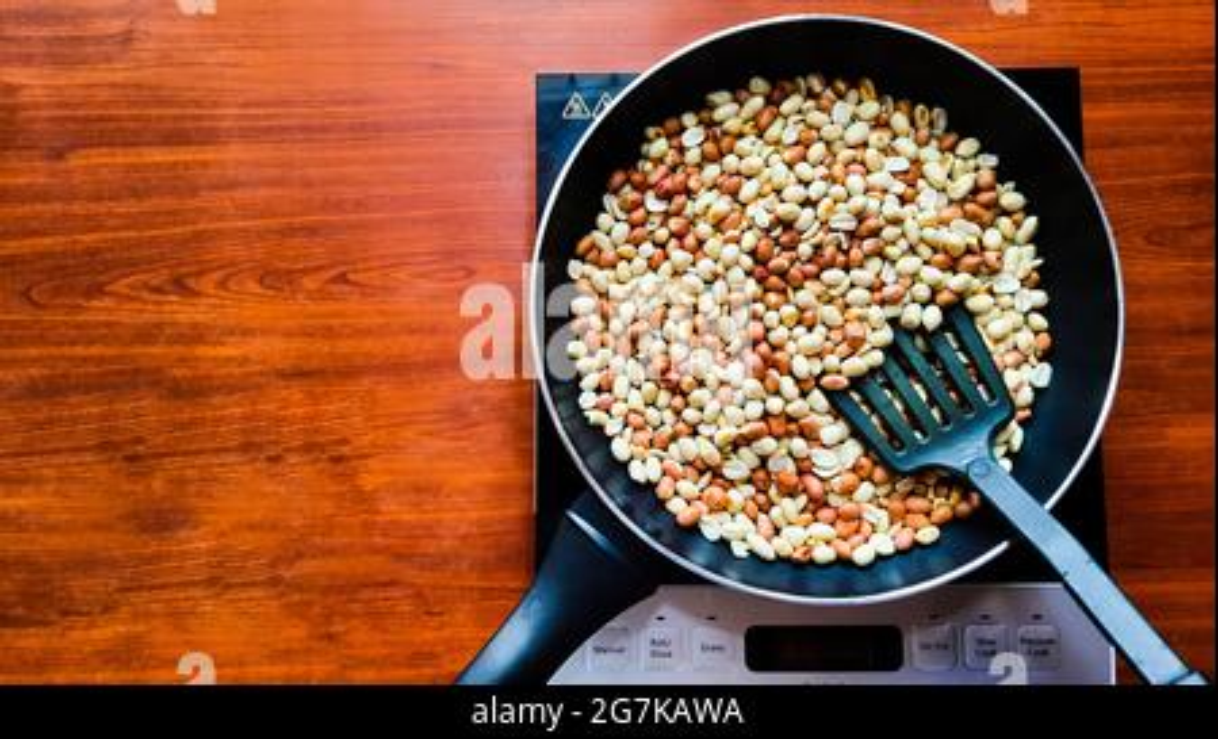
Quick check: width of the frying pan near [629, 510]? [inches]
11.1 in
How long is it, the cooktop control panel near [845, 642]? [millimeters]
267 mm
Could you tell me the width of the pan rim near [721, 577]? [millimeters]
280 mm
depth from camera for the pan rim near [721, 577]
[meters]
0.869 m
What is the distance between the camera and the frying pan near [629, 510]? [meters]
0.912 m
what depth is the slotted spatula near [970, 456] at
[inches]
35.3 in
